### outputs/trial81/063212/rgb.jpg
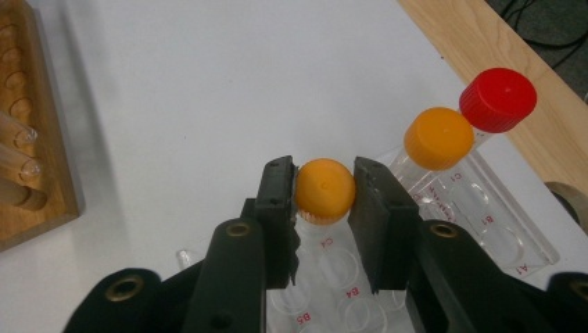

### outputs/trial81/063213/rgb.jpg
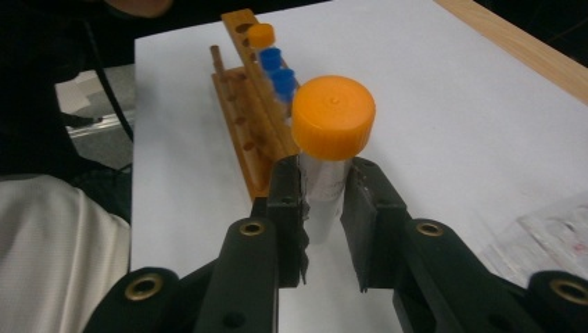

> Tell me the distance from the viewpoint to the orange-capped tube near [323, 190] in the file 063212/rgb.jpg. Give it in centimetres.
8.9 cm
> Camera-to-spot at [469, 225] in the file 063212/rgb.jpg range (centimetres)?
14.0 cm
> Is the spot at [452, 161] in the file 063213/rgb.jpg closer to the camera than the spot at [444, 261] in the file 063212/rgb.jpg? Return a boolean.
False
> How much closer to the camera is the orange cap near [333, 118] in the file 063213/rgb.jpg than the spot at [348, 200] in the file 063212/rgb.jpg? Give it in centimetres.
3.1 cm
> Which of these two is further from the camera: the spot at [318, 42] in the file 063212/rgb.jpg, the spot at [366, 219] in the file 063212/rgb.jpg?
The spot at [318, 42] in the file 063212/rgb.jpg
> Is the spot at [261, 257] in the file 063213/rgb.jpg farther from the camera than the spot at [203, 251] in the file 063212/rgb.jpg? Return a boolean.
False
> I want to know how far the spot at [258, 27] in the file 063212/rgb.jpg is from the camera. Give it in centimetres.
28.3 cm
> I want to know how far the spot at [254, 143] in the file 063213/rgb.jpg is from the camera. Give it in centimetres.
23.6 cm
